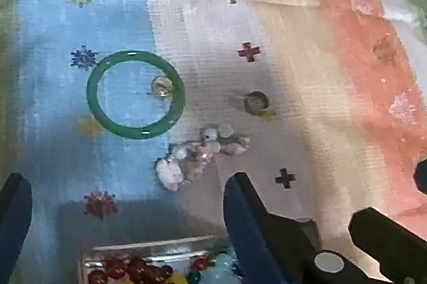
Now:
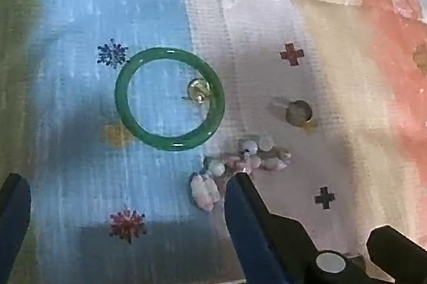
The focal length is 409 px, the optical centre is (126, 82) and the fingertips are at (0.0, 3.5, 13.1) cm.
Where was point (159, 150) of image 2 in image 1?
[126, 139]
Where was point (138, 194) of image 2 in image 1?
[108, 177]
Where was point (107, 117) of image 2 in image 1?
[80, 111]
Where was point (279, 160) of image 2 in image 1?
[238, 145]
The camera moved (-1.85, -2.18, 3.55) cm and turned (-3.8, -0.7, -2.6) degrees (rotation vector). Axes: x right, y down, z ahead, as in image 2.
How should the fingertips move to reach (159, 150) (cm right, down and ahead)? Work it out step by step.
In image 1: (126, 139)
Lens distortion: small
With the camera's turn undone = (126, 139) rotated by (3.8, 0.7, 2.6) degrees = (129, 112)
Disparity in y = 112 - 150 = -38 px
Pixels from centre = 112 - 82 = 30 px
Depth = (focal length × move down - pixels from centre × move ahead) / disparity = (409 × (-2.18) - 30 × 3.55) / (-38) = (-891.62 - 106.5) / (-38) = -998.12 / (-38) = 26.3 cm
Right of the camera = (x - centre x) × depth / focal length = (159 - 126) × 26.3 / 409 = 2.1 cm
Down from the camera = (y - centre y) × depth / focal length = (150 - 82) × 26.3 / 409 = 4.4 cm
Offset = (right, down, depth) - fingertips = (2.1, 4.4, 26.3) - (0.0, 3.5, 13.1) = (2.1, 0.9, 13.2) cm
Would closing now pinch that exact spot? no
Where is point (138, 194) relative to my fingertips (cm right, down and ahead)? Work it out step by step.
In image 1: (108, 177)
Lens distortion: small
With the camera's turn undone = (108, 177) rotated by (3.8, 0.7, 2.6) degrees = (110, 148)
Disparity in y = 148 - 194 = -46 px
Pixels from centre = 148 - 82 = 66 px
Depth = (focal length × move down - pixels from centre × move ahead) / disparity = (409 × (-2.18) - 66 × 3.55) / (-46) = (-891.62 - 234.3) / (-46) = -1125.92 / (-46) = 24.5 cm
Right of the camera ≈ 0.7 cm
Down from the camera ≈ 6.9 cm
Offset = (right, down, depth) - fingertips = (0.7, 6.9, 24.5) - (0.0, 3.5, 13.1) = (0.7, 3.4, 11.4) cm
Would closing now pinch that exact spot? no
